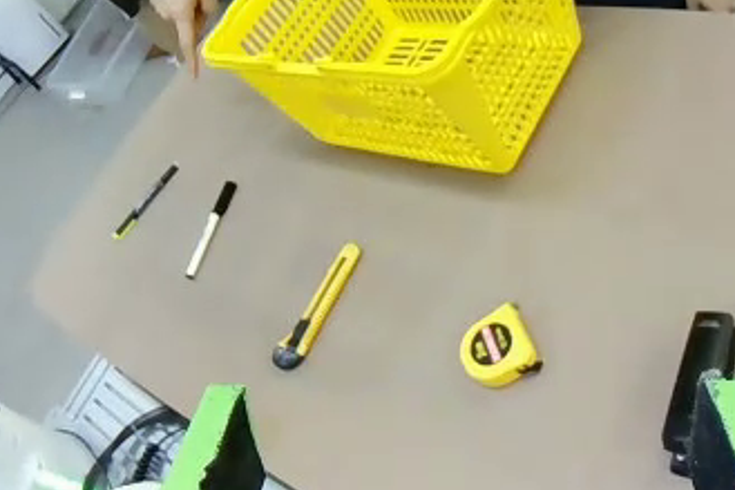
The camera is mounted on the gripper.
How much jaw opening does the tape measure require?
60mm.
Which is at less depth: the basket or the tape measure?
The tape measure.
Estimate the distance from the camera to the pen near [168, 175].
1071mm.
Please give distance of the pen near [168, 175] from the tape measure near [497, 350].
617mm.
